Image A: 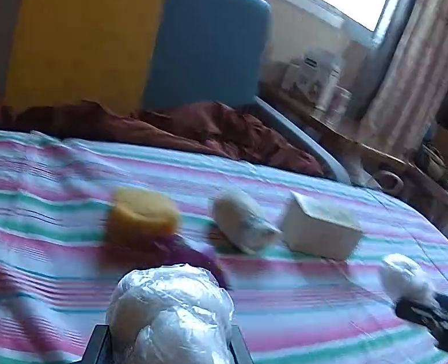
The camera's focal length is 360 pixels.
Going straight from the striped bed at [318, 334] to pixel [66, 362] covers 8.4 in.
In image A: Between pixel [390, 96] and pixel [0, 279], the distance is 71.7 in.
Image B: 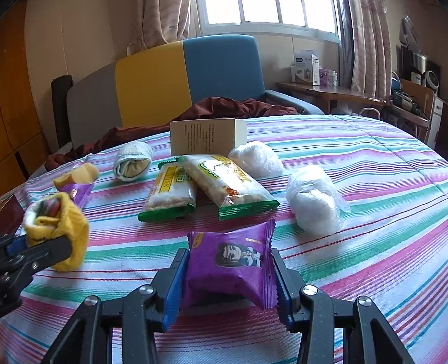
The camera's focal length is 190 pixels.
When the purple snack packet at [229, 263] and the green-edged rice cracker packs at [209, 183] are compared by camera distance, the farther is the green-edged rice cracker packs.
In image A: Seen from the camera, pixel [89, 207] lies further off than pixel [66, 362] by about 5.9 in.
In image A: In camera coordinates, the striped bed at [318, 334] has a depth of 11.2 in.
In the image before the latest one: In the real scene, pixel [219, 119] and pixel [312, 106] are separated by 30.2 in, point to point.
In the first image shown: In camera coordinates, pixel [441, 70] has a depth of 61.1 in.
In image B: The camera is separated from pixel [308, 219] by 5.1 in.
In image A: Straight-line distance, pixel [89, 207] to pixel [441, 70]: 74.6 in.
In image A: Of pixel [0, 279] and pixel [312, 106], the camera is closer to pixel [0, 279].
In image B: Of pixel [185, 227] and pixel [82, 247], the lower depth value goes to pixel [82, 247].
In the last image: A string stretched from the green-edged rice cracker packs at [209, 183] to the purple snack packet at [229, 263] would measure 3.5 in.
